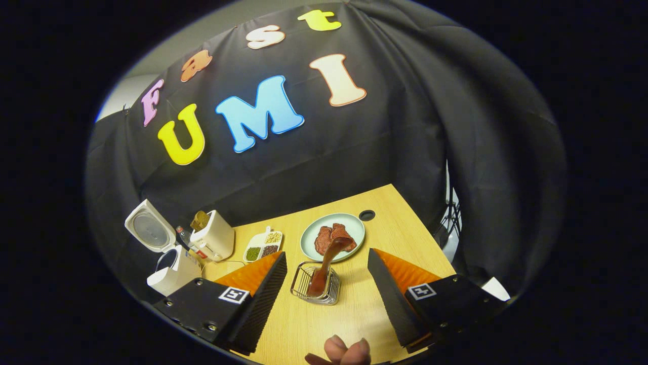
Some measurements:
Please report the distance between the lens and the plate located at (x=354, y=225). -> 48.5 cm
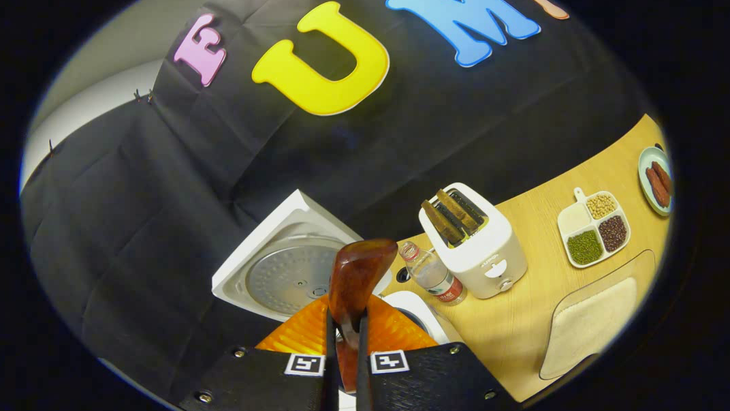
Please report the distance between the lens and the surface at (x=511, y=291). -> 32.2 cm
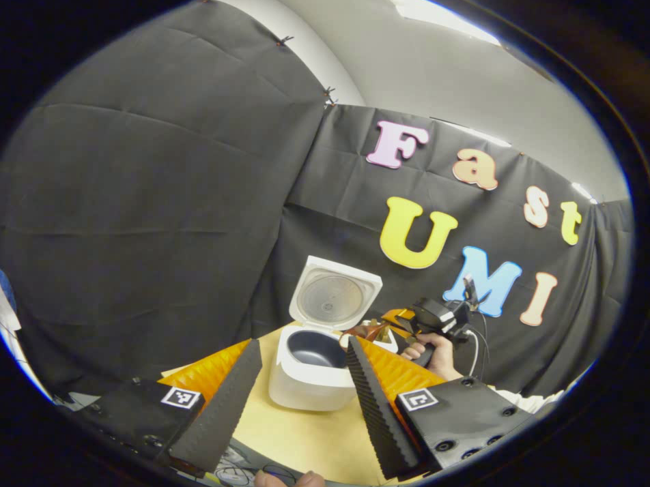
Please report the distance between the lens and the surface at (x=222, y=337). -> 102.5 cm
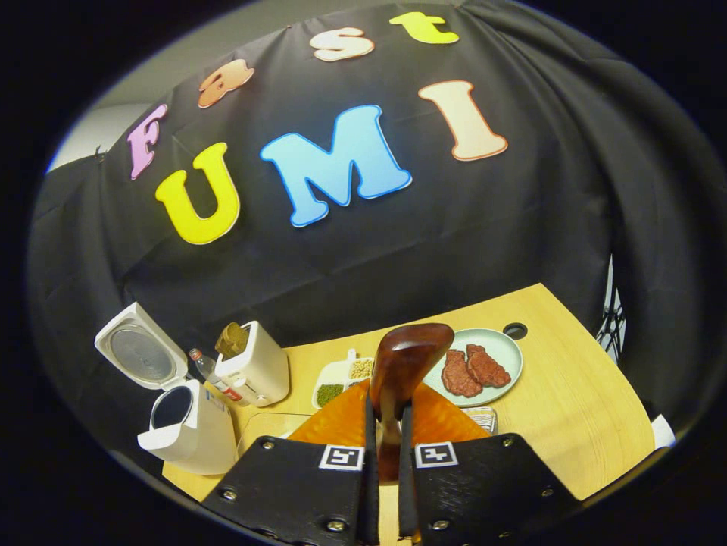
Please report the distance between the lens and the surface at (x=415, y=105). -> 47.4 cm
